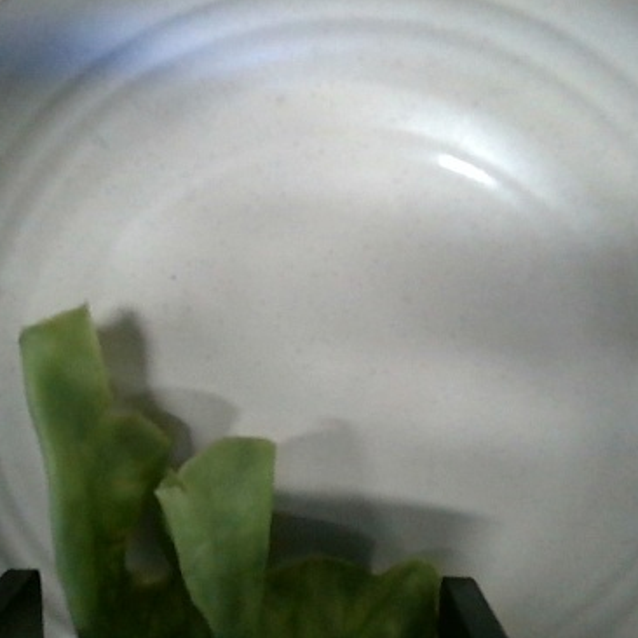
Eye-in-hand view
(1) Which half of the picture (right or left) would you mask so that the part of the beige plate at 454,276 disappears?
Solution: right
(2) After a top-bottom mirror of this image, would the part of the beige plate at 454,276 sit in the left or right half?
Solution: right
